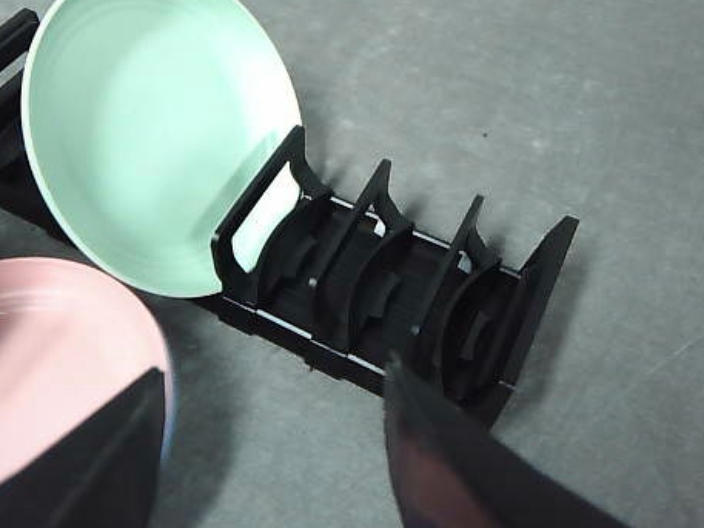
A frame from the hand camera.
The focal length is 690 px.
fingertips—the green plate at [150, 117] distance? Report lengths in centimetres. Format: JSON
Answer:
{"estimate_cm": 33.2}
